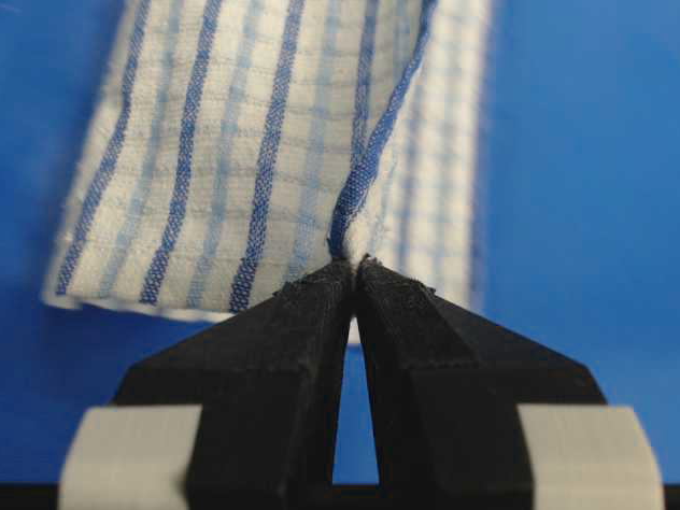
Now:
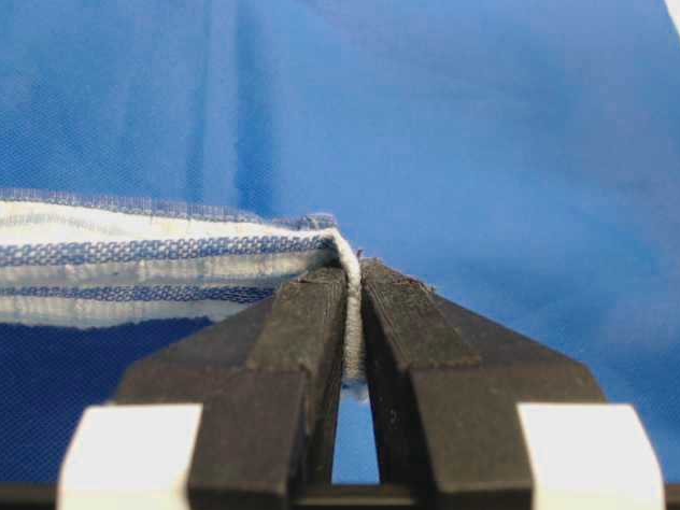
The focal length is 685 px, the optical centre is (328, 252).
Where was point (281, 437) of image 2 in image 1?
on the gripper
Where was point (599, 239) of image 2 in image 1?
out of view
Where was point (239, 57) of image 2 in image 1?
out of view
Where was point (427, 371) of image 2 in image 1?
on the gripper
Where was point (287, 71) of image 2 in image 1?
out of view
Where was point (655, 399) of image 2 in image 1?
out of view
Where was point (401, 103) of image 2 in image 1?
out of view
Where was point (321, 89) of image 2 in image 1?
out of view
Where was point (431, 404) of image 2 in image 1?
on the gripper
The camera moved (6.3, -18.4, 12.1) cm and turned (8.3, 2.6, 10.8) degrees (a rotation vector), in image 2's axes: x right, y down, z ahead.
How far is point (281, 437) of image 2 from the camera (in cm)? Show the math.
In image 1: it moves with the camera, so can't triangulate
Depth ≈ 7.0 cm
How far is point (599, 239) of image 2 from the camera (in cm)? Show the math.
In image 1: out of view, so can't triangulate
Depth ≈ 29.5 cm
